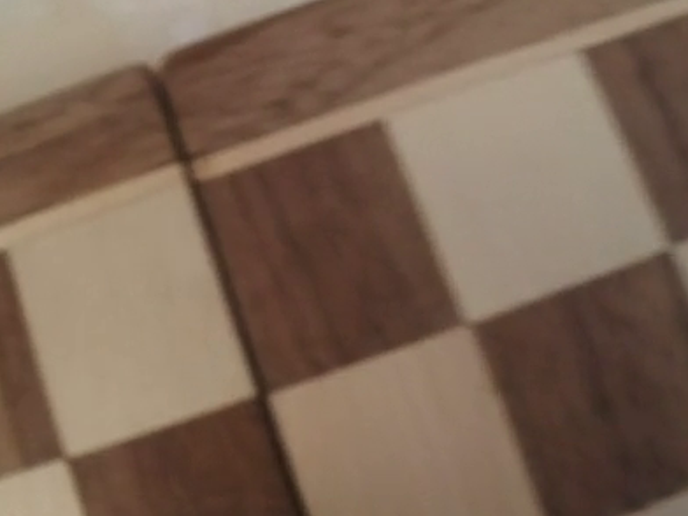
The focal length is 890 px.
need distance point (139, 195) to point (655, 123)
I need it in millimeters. Roughly 73 mm.
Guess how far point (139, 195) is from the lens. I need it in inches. The camera is 4.8 in from point (139, 195).
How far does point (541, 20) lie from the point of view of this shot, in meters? Its depth is about 0.126 m.
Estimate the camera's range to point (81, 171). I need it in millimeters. Roughly 123 mm.
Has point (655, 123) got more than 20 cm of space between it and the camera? No
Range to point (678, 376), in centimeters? Depth: 11.6 cm.
